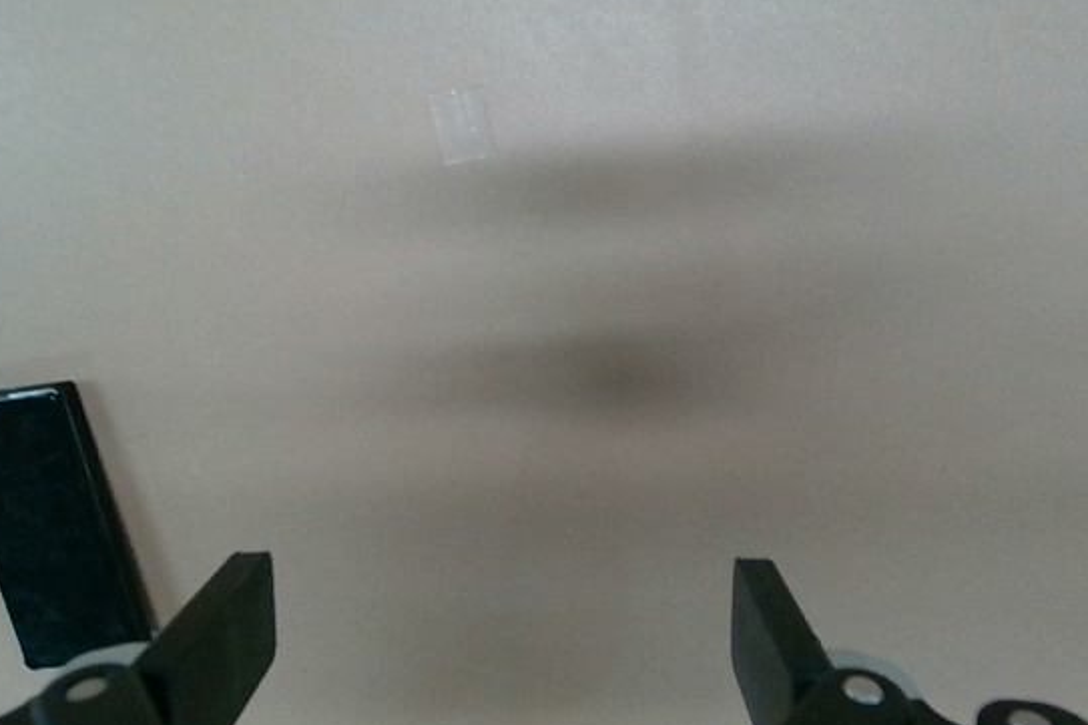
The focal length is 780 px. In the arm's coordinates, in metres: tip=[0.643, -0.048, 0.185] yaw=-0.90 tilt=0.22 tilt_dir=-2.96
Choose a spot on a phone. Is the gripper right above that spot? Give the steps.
Phone: pixel (19, 442)
Spot straight below the gripper: (575, 299)
Error right in the image ≈ -0.278 m
Error up in the image ≈ -0.074 m
Image right, in the arm's axes = (cos(yaw), sin(yaw)) = (cos(-0.90), sin(-0.90)) = (0.622, -0.783)
Image up, in the arm's axes = (-sin(yaw), cos(yaw)) = (0.783, 0.622)
Move = error right * image right + error up * image up = -0.278 * (0.622, -0.783) + (-0.074) * (0.783, 0.622) = (-0.231, 0.172) m
Target = tip + move = (0.643, -0.048) + (-0.231, 0.172) = (0.412, 0.124) m
Length of the move = sqrt((-0.231)^2 + 0.172^2) = 0.288 m
Lined up (within 0.02 m)? 0.288 >= 0.02, so no
